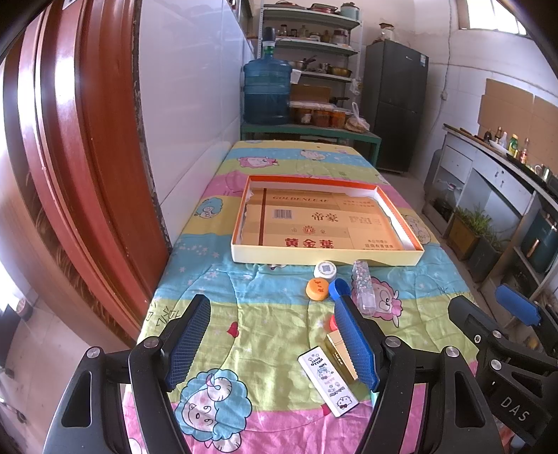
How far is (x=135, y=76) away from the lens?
159mm

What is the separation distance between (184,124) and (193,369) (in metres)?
0.37

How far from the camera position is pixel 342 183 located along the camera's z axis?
473mm

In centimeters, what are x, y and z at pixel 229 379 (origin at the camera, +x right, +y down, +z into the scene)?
(-4.8, 14.8, 17.0)

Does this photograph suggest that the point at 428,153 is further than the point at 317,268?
Yes

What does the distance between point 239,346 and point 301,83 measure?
2452 millimetres

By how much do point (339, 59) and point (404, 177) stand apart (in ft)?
5.00

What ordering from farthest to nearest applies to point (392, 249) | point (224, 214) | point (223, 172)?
point (223, 172)
point (224, 214)
point (392, 249)

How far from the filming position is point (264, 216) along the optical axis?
38.3cm

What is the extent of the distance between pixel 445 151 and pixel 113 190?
1.79 metres

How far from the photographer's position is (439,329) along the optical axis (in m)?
0.21

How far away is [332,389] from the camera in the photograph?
0.16 m

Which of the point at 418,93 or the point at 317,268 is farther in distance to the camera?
the point at 418,93

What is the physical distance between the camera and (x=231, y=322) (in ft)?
0.74

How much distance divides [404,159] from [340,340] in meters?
2.50

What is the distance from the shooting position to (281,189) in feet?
1.57

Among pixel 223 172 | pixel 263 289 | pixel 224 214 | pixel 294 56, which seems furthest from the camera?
pixel 294 56

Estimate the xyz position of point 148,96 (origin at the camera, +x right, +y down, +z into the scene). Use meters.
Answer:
(-0.158, -0.164, 0.197)

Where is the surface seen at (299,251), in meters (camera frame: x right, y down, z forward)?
(0.027, 0.033, 0.287)

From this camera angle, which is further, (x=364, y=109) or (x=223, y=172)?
(x=364, y=109)

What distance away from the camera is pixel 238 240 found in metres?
0.31

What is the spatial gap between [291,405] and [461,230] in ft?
4.90

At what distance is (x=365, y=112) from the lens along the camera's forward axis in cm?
195.6
